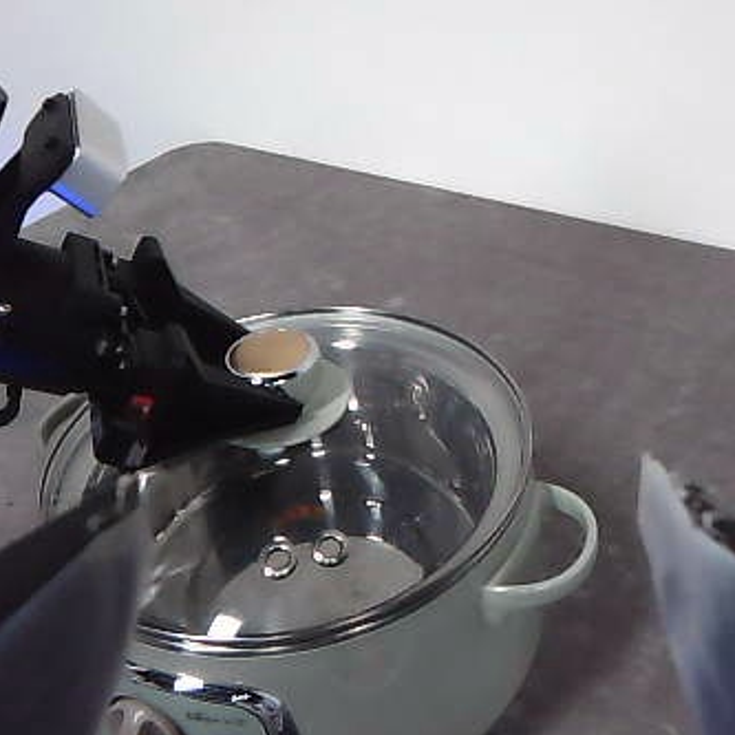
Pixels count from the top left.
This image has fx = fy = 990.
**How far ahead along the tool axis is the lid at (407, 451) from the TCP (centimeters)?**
It's 37.4 centimeters.

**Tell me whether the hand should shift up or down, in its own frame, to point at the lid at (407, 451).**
The gripper should go down.

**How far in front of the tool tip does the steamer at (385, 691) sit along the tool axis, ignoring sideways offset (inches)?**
8.2 inches.

